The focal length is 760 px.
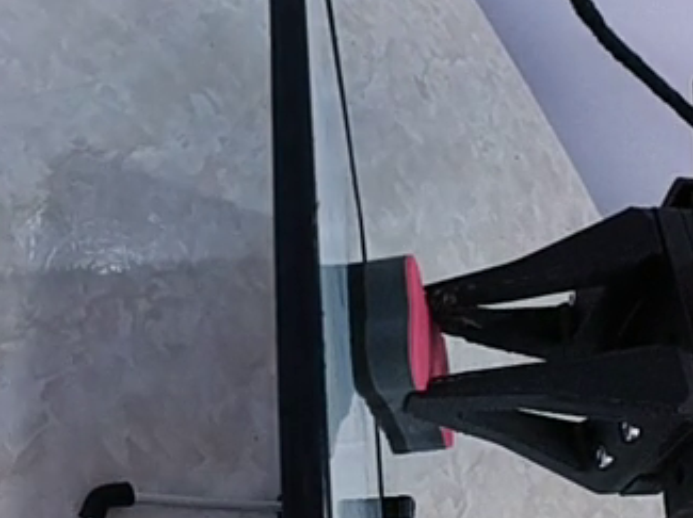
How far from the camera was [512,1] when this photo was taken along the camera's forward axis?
75.9cm

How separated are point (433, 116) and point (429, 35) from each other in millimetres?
92

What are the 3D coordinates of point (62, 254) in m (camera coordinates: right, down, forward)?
(-0.128, -0.001, 0.326)

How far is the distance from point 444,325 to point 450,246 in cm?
29.5

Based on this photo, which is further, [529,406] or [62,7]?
[62,7]

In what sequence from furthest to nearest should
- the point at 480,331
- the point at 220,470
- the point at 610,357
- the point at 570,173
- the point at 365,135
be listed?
the point at 570,173
the point at 365,135
the point at 220,470
the point at 480,331
the point at 610,357

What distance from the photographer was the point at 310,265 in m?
0.096

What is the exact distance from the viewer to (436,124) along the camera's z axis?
57.3cm

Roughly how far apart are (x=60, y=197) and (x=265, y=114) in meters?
0.154

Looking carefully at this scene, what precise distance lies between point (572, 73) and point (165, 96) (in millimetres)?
495

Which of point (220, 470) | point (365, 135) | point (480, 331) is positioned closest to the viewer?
point (480, 331)

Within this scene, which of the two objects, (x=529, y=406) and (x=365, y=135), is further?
(x=365, y=135)

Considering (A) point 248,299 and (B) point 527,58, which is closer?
(A) point 248,299

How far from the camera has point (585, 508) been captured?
52.3cm

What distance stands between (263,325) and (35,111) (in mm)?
159

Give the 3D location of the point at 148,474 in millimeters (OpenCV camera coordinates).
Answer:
(-86, 96, 316)

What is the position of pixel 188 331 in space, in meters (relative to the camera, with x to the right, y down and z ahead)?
(-0.076, 0.035, 0.358)

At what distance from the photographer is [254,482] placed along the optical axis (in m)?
0.351

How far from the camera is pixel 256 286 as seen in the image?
39.7cm

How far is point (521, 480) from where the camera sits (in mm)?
484

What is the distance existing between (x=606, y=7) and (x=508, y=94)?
0.150 m

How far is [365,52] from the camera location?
54.5cm

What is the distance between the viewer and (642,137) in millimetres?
727
